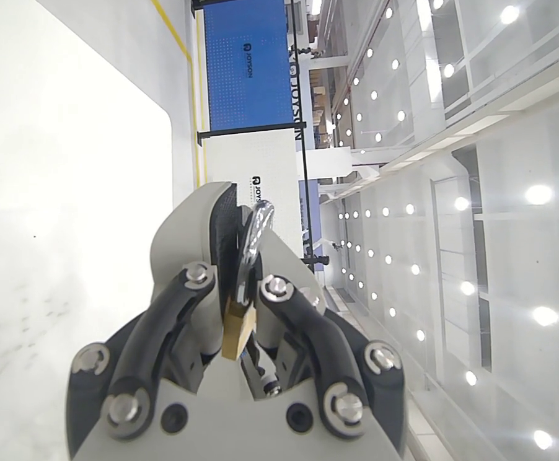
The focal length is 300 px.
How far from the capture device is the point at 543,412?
14.344 feet

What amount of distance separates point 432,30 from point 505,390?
620.4 cm

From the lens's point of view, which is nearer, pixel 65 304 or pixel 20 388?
pixel 20 388

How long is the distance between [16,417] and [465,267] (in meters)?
6.449

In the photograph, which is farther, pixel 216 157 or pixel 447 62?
pixel 447 62

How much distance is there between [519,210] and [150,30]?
5.156 meters

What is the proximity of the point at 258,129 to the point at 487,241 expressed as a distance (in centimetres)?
415.7

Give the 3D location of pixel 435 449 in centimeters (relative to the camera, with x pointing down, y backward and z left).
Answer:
(429.8, -609.9, -305.8)

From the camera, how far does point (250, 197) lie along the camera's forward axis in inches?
130.44

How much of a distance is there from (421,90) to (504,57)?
4.768 feet

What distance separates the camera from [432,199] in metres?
6.096

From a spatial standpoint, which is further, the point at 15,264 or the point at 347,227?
the point at 347,227

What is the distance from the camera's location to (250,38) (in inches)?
122.16

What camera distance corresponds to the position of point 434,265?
20.586 feet

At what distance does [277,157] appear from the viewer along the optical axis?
324.4cm

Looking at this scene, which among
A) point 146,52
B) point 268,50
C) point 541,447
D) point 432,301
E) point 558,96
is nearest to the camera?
point 146,52

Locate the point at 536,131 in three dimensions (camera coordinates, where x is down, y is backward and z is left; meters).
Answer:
(-1.316, -4.043, -3.424)

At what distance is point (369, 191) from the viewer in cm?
801.2

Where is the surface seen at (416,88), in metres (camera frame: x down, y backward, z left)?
(-2.681, -5.662, -2.579)

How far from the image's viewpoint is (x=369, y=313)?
8.573m

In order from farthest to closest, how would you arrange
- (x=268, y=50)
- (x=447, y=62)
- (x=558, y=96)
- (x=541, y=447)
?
(x=447, y=62), (x=541, y=447), (x=558, y=96), (x=268, y=50)

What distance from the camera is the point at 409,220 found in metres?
6.830

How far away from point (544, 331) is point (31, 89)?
228.83 inches
